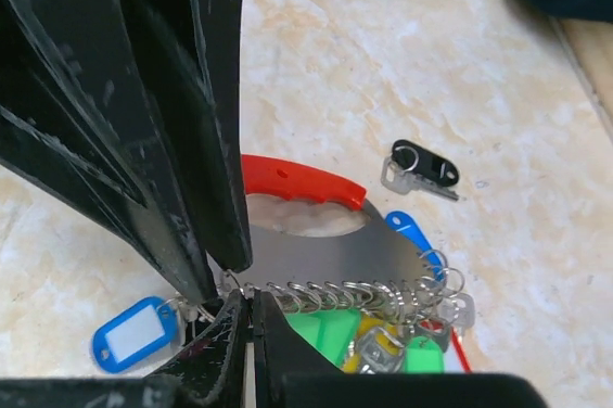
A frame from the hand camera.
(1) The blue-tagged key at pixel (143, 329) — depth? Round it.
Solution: 20 cm
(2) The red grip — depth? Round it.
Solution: 24 cm
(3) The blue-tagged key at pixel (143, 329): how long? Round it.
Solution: 4 cm
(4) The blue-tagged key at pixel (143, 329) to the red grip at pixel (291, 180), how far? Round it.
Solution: 11 cm
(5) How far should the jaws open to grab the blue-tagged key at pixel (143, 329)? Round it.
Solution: 2 cm
